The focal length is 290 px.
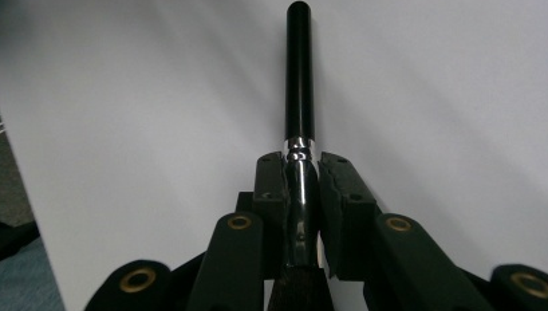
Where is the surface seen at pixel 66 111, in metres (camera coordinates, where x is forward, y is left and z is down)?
(0.142, 0.103, -0.022)

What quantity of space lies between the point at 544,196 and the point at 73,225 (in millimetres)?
186

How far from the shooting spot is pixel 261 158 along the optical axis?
0.094 m

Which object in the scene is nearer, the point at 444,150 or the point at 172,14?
the point at 444,150

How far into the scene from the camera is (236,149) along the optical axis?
12.8cm

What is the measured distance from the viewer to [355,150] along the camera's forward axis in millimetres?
123

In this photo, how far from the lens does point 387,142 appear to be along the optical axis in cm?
12.3

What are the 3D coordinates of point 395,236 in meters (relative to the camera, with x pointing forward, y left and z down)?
(0.061, -0.026, 0.017)

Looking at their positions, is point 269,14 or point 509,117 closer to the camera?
point 509,117

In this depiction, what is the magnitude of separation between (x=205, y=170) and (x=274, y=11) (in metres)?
0.095

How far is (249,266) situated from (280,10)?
0.468 ft

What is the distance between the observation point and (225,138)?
0.130 metres

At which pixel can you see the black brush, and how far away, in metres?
[299,81], 0.105 metres

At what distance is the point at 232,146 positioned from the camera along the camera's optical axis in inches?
5.07

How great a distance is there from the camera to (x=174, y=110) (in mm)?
138

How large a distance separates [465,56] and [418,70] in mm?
23

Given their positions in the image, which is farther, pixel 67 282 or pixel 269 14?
pixel 269 14

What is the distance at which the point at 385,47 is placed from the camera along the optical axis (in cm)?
14.1
